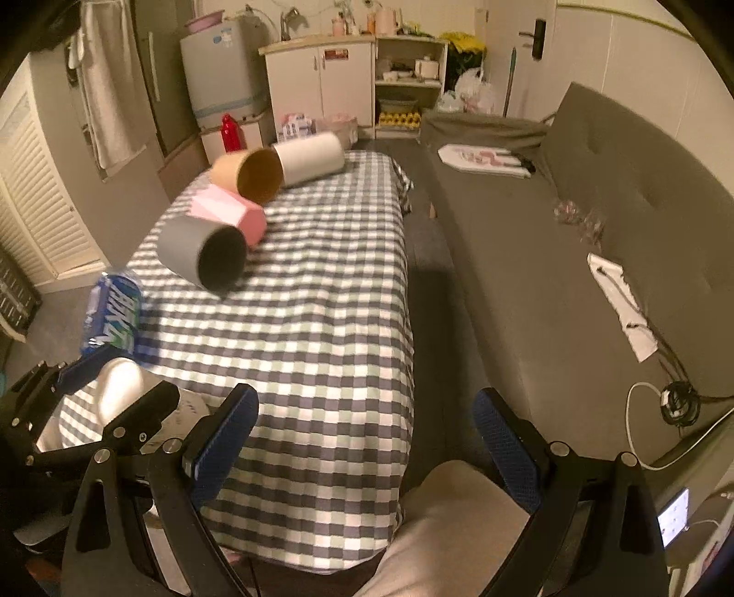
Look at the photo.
**I'd like the distance from the camera to the grey sofa near column 597, row 221.**
The camera is 611mm from the grey sofa near column 597, row 221.

**Calculate the distance from the spot at pixel column 454, row 121 to the grey sofa near column 597, row 221.**
I'd say 653mm.

**What is the distance between the spot at pixel column 438, row 363 and the spot at pixel column 412, row 117, measured point to point?**
About 1765mm apart.

